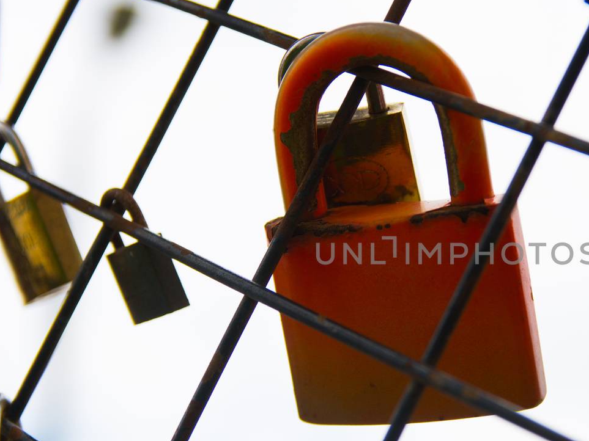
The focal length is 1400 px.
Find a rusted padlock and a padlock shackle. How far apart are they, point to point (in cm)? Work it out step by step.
Rusted padlock: pixel (399, 254), depth ≈ 34.3 cm
Padlock shackle: pixel (374, 54), depth ≈ 31.3 cm
Difference across the image ≈ 4.5 cm
Depth difference = 34.3 - 31.3 = 3.0 cm
Straight-line distance = sqrt(difference across the image^2 + depth difference^2) = sqrt(4.5^2 + 3.0^2) = 5.4 cm
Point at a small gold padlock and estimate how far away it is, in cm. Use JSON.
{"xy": [31, 229], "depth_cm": 37.3}
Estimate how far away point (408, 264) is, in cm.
34.3
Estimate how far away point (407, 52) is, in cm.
31.4
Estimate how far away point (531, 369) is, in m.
0.343
